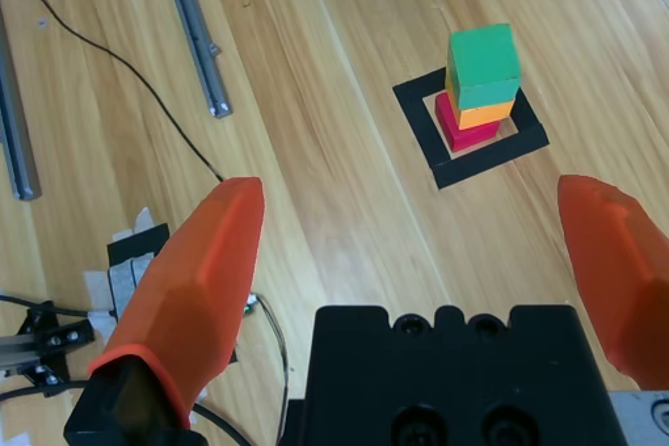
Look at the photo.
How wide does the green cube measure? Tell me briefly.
The width across the green cube works out to 4.5 centimetres.
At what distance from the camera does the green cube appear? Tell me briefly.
The green cube has a depth from the camera of 33.3 centimetres.
